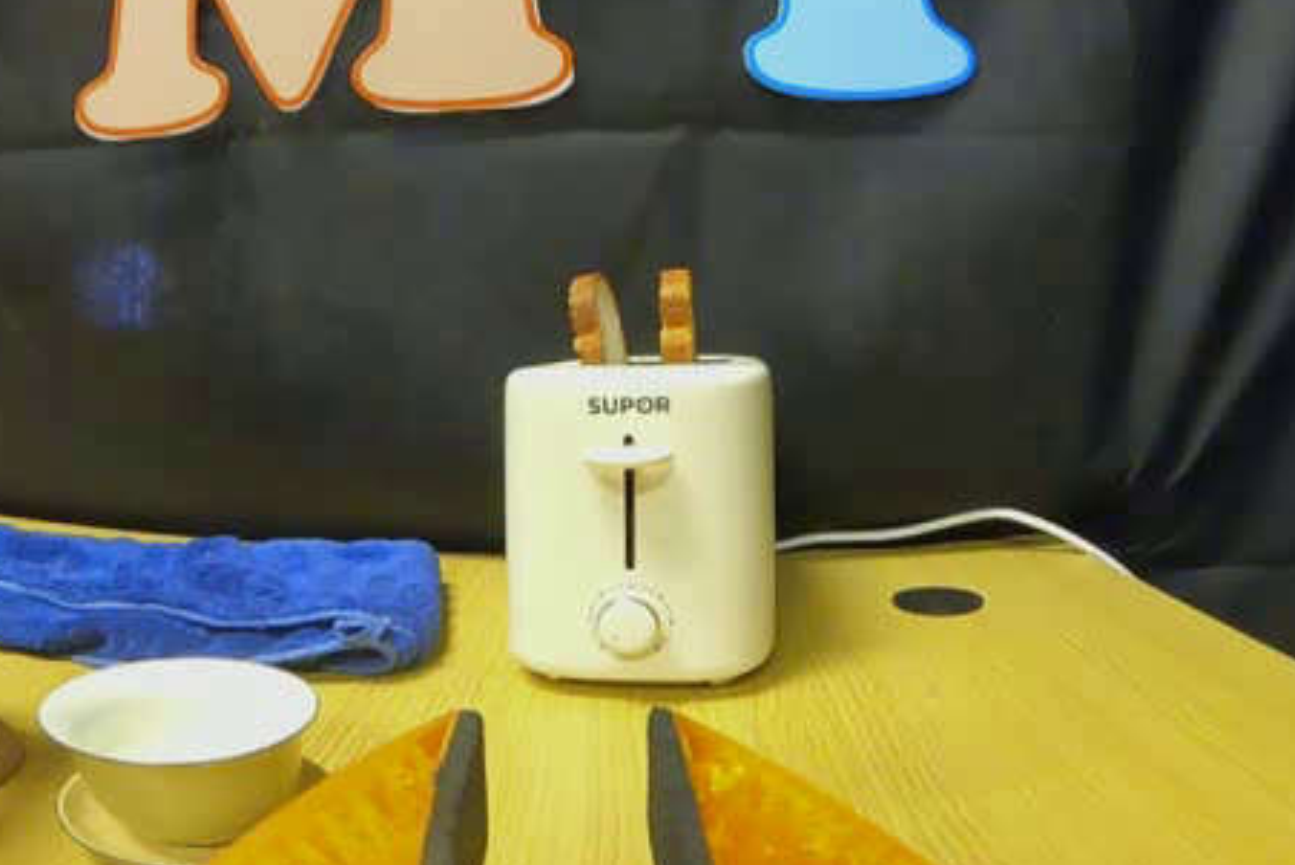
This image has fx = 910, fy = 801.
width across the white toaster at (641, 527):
12.3 cm
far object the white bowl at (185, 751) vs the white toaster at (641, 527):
the white toaster
